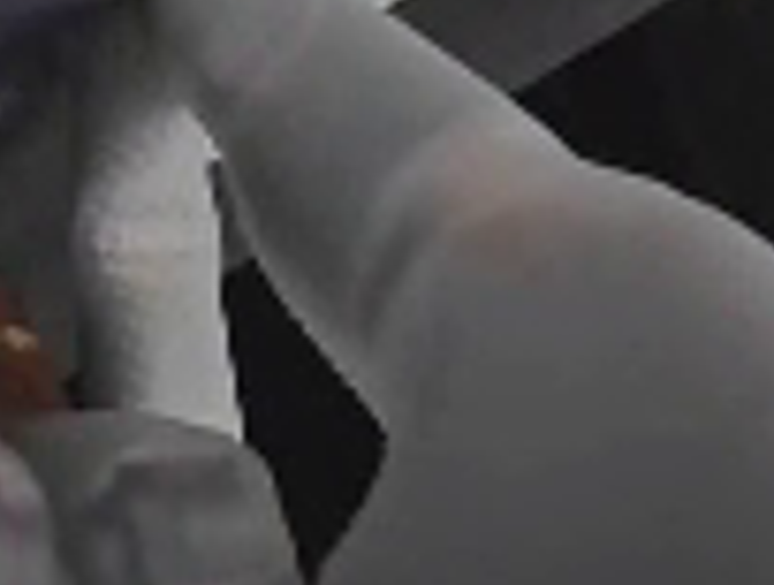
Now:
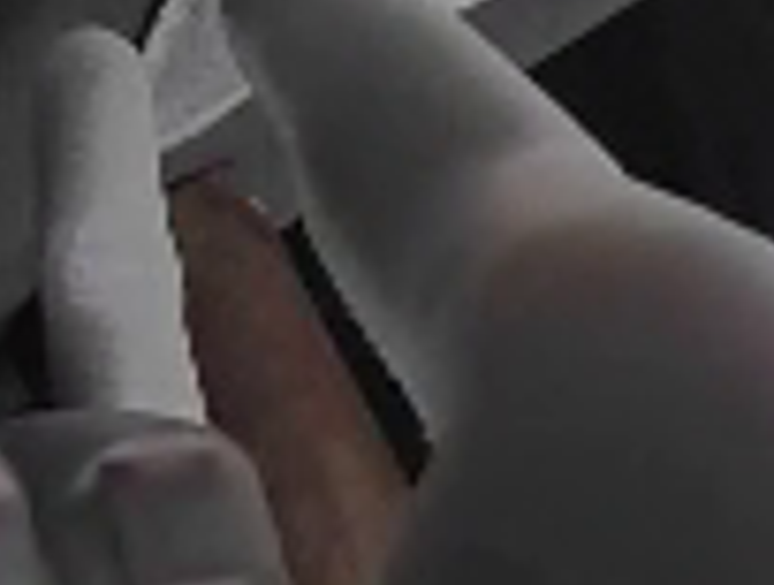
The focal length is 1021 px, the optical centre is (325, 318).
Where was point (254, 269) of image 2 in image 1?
out of view
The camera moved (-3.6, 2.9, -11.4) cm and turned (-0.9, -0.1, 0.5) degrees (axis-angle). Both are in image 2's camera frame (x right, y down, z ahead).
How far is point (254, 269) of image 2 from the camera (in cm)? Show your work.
Match in image 1: out of view, so can't triangulate
Depth ≈ 27.7 cm
